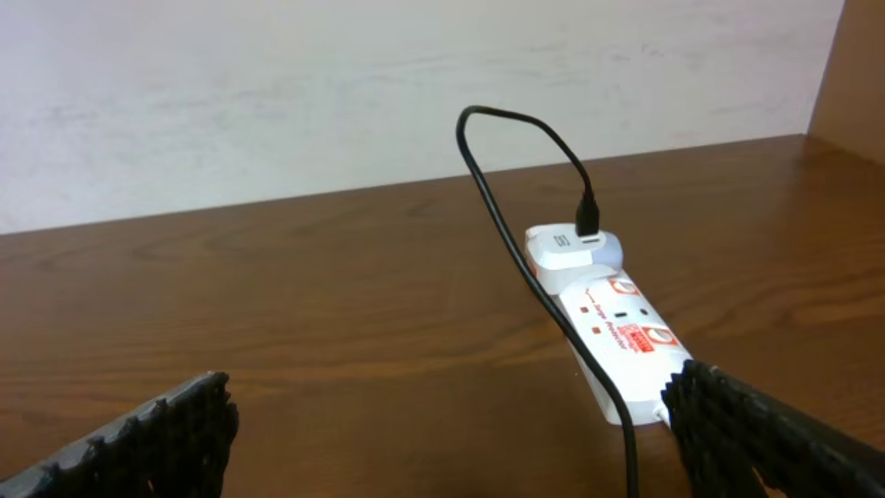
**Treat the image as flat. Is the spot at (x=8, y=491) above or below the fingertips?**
The spot at (x=8, y=491) appears below the fingertips in the image.

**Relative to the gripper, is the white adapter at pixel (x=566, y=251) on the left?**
No

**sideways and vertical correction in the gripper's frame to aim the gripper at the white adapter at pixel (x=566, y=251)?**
You'd move 3.9 in to the right and 3.2 in down.

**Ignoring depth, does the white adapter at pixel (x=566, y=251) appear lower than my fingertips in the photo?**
No.

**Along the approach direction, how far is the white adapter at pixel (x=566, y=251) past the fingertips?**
I'd say 10.0 in.

